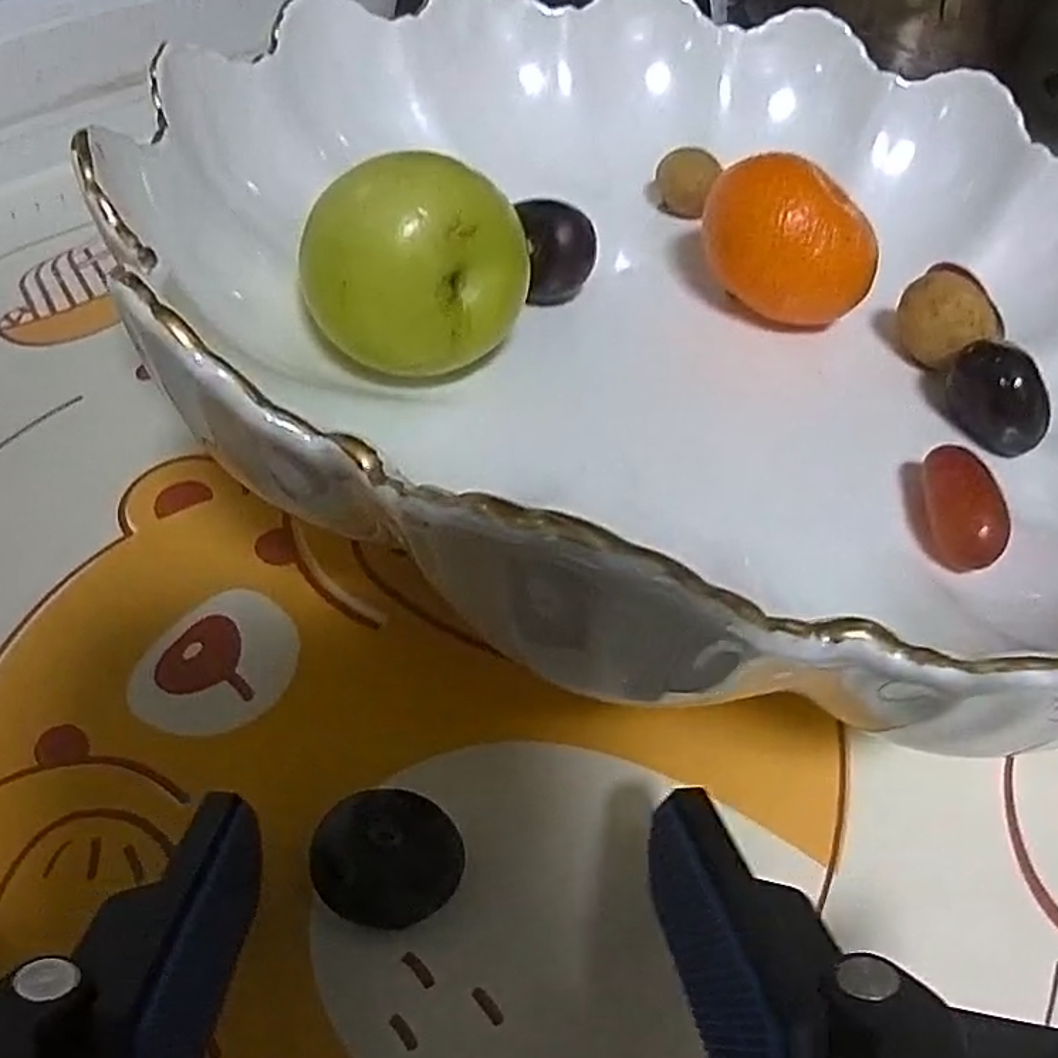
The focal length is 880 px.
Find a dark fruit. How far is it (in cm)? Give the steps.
Position in the image: (388, 854)
Edge pixels: (310, 859), (465, 859)
Span in the image = 465 - 310 = 155 px
Physical span ≈ 2.2 cm
Depth = focal length · physical span / span in the image = 880 · 2.2 / 155 = 12.5 cm
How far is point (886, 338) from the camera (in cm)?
21.3
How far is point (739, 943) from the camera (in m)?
0.077
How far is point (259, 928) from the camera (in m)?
0.121
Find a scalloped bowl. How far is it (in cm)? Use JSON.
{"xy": [656, 494], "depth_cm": 17.3}
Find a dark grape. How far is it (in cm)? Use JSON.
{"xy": [563, 239], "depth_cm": 19.7}
